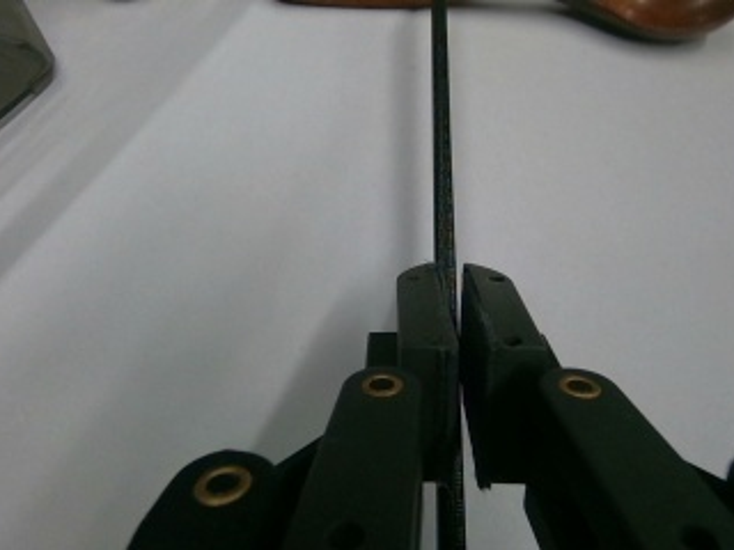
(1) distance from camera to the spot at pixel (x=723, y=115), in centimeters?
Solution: 17.4 cm
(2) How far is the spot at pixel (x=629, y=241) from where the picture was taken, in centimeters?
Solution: 14.5 cm
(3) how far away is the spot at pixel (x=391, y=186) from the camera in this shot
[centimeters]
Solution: 14.7 cm
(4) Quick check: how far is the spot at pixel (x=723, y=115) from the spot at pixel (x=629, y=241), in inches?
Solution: 3.1 in
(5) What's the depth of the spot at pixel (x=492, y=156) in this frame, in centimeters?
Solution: 15.5 cm
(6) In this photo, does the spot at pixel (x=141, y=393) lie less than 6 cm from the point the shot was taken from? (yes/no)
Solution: No
